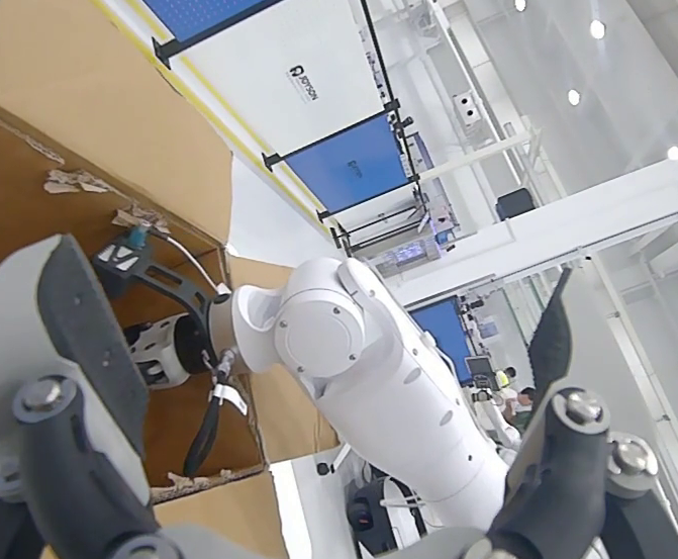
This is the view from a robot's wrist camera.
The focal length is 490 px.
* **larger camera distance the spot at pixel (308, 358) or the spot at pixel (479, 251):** spot at pixel (479, 251)
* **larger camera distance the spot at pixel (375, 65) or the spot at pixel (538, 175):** spot at pixel (538, 175)
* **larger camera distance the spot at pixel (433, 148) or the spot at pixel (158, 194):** spot at pixel (433, 148)
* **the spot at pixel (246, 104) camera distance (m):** 3.03
